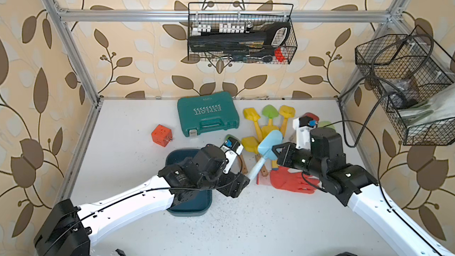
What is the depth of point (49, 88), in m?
0.921
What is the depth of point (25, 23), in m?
0.796
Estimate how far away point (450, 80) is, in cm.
69.0
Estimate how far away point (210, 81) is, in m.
1.198
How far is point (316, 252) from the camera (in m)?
0.814
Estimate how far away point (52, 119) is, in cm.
95.1
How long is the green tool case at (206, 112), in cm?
25.0
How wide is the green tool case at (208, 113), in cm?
16.8
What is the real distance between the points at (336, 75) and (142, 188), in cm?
101.9
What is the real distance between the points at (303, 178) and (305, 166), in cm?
4.9
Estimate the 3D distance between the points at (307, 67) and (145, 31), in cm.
69.2
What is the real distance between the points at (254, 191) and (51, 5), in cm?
96.2
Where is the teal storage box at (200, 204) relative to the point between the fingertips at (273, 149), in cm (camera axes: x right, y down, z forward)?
-22.3, 18.4, 4.1
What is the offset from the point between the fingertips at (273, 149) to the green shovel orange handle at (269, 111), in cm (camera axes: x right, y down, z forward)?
8.3, -13.4, 37.6
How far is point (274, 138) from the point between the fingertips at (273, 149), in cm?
3.3
